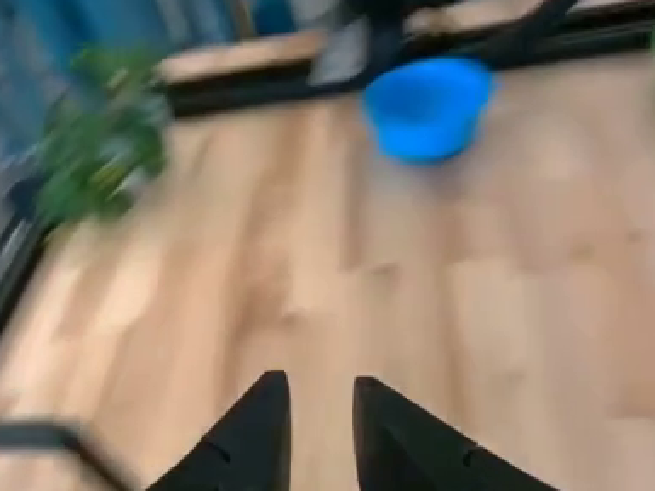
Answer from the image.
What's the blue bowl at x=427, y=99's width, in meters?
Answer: 0.113 m
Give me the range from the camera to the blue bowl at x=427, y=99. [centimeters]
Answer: 55.4 cm
